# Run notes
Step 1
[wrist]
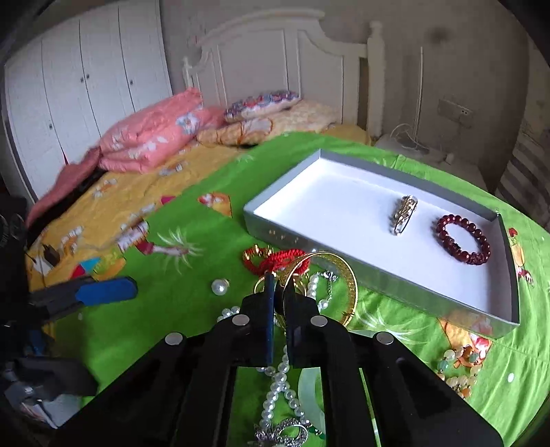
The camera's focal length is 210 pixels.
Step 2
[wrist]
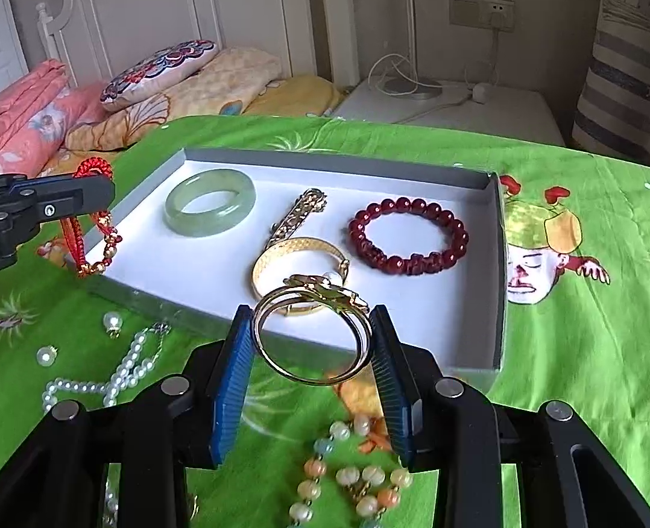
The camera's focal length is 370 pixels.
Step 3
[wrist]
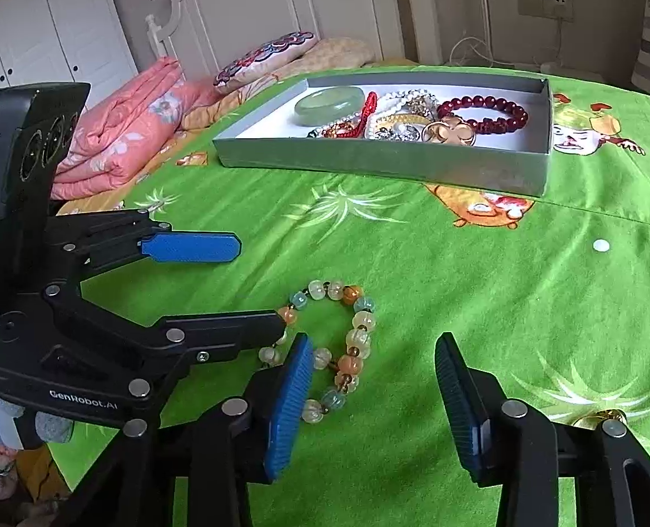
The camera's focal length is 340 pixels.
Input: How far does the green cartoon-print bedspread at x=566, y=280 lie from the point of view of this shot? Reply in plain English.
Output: The estimated depth of the green cartoon-print bedspread at x=566, y=280 from the camera is 13.8 centimeters.
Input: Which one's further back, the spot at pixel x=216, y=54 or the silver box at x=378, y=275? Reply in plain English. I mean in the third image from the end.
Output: Comparing the silver box at x=378, y=275 and the spot at pixel x=216, y=54, the more distant object is the spot at pixel x=216, y=54.
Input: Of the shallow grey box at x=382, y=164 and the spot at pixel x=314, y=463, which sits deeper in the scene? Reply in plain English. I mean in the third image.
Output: Between the spot at pixel x=314, y=463 and the shallow grey box at x=382, y=164, the one that lies farther from the camera is the shallow grey box at x=382, y=164.
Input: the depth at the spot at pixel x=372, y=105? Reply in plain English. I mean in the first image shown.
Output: The depth at the spot at pixel x=372, y=105 is 78.6 centimeters.
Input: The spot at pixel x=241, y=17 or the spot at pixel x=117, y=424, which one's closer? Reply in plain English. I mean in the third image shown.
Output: Of the spot at pixel x=117, y=424 and the spot at pixel x=241, y=17, the one in front from the camera's view is the spot at pixel x=117, y=424.
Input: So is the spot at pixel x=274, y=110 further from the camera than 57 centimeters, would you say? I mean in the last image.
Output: No.
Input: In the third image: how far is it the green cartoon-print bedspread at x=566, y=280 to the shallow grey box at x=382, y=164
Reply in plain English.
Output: The green cartoon-print bedspread at x=566, y=280 and the shallow grey box at x=382, y=164 are 14.2 centimeters apart.
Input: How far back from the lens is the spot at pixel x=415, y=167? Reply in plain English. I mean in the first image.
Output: The distance from the camera to the spot at pixel x=415, y=167 comes out to 30.5 centimeters.
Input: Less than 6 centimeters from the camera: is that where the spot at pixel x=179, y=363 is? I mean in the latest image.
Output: No.
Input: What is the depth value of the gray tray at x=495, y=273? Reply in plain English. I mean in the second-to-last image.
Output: The camera is separated from the gray tray at x=495, y=273 by 20.0 centimeters.
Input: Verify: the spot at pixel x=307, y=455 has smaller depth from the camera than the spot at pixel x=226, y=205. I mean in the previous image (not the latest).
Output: Yes.
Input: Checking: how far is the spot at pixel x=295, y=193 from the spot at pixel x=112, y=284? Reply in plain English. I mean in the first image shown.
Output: The actual distance between the spot at pixel x=295, y=193 and the spot at pixel x=112, y=284 is close to 22.2 centimeters.
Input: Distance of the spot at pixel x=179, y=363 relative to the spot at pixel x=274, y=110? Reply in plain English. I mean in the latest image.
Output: As the crow flies, the spot at pixel x=274, y=110 to the spot at pixel x=179, y=363 is 33.2 centimeters.
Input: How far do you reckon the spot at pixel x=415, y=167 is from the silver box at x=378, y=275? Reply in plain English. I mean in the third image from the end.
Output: distance from the spot at pixel x=415, y=167 to the silver box at x=378, y=275 is roughly 27.2 centimeters
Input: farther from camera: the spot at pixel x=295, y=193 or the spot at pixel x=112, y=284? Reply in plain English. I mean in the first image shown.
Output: Of the spot at pixel x=295, y=193 and the spot at pixel x=112, y=284, the camera is farther from the spot at pixel x=295, y=193.
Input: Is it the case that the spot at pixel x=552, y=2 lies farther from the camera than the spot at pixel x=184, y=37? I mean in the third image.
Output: No.
